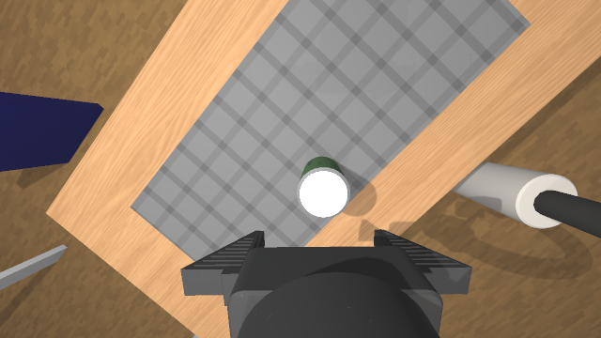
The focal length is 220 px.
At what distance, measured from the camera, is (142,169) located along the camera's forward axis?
1.356 ft

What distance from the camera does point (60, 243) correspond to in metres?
1.48

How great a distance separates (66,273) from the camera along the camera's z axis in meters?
1.52

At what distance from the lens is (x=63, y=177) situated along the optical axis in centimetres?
139.7

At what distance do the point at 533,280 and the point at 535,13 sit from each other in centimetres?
163.5

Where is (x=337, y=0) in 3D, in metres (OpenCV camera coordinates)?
(0.057, -0.259, 0.339)

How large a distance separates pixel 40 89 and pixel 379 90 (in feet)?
6.40

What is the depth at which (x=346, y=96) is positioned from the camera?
0.36m

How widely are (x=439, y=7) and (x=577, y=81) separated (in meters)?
1.39

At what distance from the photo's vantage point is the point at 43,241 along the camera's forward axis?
1492 millimetres

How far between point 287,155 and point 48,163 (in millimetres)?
1666

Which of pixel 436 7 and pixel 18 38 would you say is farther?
pixel 18 38

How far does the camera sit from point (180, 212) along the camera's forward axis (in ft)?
1.38

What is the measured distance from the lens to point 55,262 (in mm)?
1513

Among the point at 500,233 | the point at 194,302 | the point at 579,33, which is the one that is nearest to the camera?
the point at 579,33

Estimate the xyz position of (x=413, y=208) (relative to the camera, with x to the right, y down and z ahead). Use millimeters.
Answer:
(198, 70, 387)

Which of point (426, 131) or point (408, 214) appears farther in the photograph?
point (408, 214)
